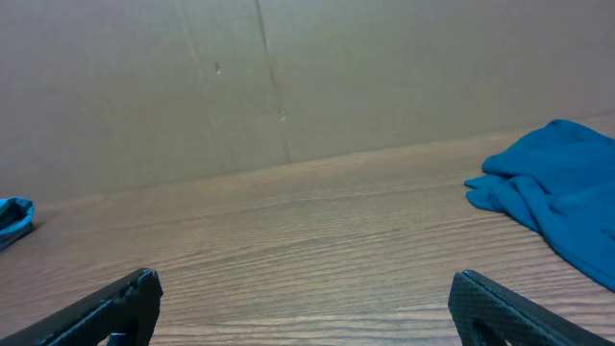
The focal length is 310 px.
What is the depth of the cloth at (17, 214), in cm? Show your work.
Real size: about 7.8 cm
Edges: (17, 197), (17, 238)
Apparent size = 238 - 197 = 41 px
Depth = focal length * real size / apparent size = 310 * 7.8 / 41 = 59.0 cm
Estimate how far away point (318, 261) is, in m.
0.370
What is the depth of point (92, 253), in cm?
49.0
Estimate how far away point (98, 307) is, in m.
0.068
